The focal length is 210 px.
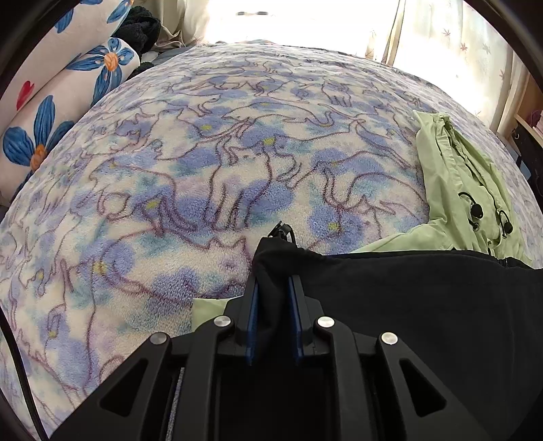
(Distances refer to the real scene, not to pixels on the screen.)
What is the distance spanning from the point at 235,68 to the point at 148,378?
0.50m

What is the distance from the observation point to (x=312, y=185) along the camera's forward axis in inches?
7.07

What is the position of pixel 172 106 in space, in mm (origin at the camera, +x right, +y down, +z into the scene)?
(-148, -187, 250)

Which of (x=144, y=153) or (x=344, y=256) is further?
(x=144, y=153)

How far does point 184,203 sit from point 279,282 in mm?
101

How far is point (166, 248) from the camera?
13.7cm

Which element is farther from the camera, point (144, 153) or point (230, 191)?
point (144, 153)

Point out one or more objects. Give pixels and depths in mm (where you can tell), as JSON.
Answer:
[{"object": "fleece blanket", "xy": [203, 163], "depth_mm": 189}, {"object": "light green jacket", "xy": [455, 176]}]

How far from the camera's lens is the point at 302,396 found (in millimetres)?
85

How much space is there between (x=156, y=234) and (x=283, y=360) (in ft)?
0.41

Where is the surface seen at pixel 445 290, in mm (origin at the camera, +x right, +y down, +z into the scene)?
(138, 48, 117)

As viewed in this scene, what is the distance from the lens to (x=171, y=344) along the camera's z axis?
0.07 metres

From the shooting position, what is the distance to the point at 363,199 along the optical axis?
0.17 metres

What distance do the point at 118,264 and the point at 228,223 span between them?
9.2cm

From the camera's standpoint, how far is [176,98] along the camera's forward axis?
10.35 inches

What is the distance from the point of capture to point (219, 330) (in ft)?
0.23

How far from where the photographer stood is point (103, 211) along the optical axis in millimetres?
148

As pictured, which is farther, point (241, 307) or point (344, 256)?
point (344, 256)
